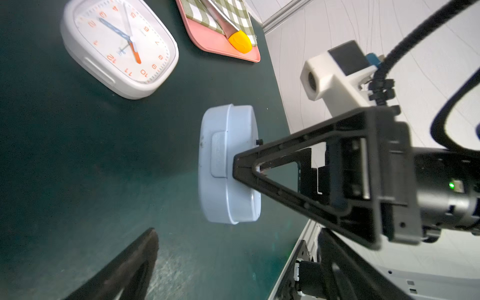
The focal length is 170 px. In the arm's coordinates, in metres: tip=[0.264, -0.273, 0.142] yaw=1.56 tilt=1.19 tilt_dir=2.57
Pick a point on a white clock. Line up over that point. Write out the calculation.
White clock: at (119, 41)
Where the gripper would land: (136, 236)
Gap right in the picture ≈ -0.071 m
Gap up in the picture ≈ 0.157 m
Picture right, in the arm's axes = (cos(yaw), sin(yaw)) = (cos(1.56), sin(1.56)) = (0.011, 1.000)
Picture up, in the arm's axes = (-sin(yaw), cos(yaw)) = (-1.000, 0.011)
Move = gap right × picture right + gap up × picture up = -0.071 × (0.011, 1.000) + 0.157 × (-1.000, 0.011) = (-0.158, -0.069) m
Target = tip + move = (0.264, -0.273) + (-0.158, -0.069) = (0.106, -0.342) m
Distance to move = √((-0.158)² + (-0.069)²) = 0.172 m
Already lined up (within 0.02 m)? 0.172 ≥ 0.02, so no
